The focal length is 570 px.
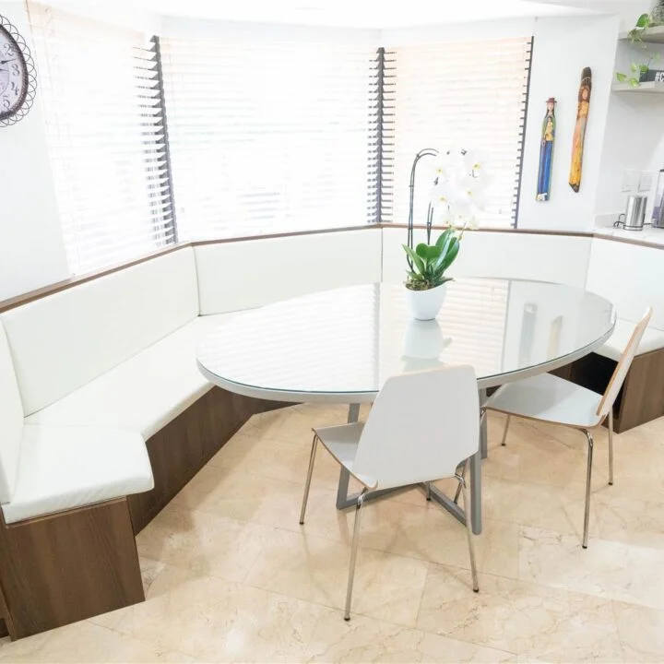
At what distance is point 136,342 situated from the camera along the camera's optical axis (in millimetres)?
2754

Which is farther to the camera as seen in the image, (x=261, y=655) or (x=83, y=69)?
(x=83, y=69)

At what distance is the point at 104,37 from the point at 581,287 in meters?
3.03

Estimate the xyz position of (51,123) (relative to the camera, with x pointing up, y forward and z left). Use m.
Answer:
(0.95, 2.60, 1.28)

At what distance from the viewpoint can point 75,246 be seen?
2.81 m

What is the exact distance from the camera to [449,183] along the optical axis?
7.03 feet

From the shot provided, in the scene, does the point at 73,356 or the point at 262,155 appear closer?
the point at 73,356

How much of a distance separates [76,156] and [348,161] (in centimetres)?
184

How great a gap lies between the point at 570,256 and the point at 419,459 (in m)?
2.28

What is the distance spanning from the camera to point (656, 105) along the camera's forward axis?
350cm

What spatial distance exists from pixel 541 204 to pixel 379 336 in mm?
2107

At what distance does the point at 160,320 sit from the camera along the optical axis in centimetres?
295

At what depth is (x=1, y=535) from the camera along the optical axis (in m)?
1.67

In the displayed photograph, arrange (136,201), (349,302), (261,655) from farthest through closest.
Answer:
(136,201)
(349,302)
(261,655)

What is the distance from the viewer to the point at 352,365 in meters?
1.89

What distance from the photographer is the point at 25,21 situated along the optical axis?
92.0 inches

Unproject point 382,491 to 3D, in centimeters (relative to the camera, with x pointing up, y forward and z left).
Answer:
(-67, 241, -21)

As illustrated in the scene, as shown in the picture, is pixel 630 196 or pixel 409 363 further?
pixel 630 196

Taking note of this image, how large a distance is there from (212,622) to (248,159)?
2747mm

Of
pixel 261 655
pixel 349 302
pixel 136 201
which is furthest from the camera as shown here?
pixel 136 201

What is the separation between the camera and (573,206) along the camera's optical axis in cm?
361

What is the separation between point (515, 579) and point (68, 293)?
2060 millimetres

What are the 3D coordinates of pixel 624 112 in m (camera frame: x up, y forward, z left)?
(1.32, 3.42, -1.76)
